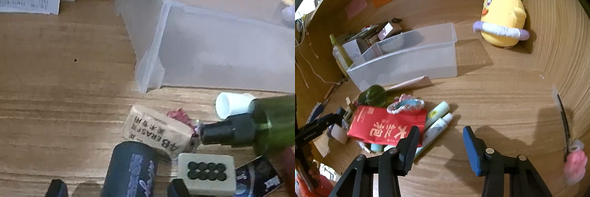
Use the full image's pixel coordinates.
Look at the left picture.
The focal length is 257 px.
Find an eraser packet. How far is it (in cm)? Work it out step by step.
Position in the image: (156, 134)
Opposite edges: (126, 118), (192, 147)
Size in the image = √((192 - 126)² + (147 - 118)²) = 72 px
Actual size ≈ 4.6 cm
Distance = focal length · actual size / size in the image = 257 · 4.6 / 72 = 16.4 cm
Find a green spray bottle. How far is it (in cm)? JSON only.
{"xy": [276, 120], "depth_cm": 14.7}
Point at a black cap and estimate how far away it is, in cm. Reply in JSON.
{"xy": [128, 184], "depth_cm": 11.3}
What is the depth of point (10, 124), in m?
0.152
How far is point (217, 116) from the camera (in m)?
0.184
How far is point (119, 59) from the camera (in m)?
0.211
